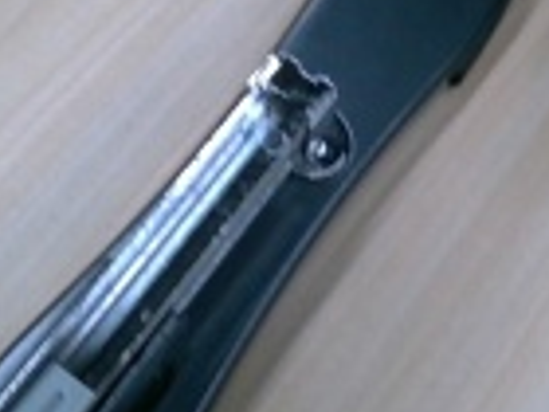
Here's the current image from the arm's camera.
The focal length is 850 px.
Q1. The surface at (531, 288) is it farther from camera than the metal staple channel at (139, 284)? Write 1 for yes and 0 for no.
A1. 1

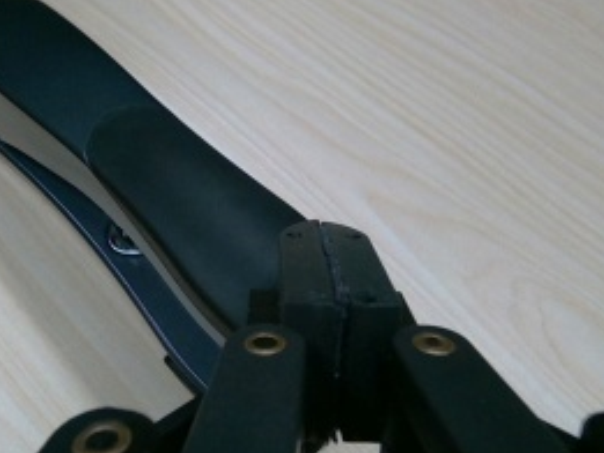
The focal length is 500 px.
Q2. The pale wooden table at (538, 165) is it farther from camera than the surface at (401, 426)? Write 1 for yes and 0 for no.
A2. 1

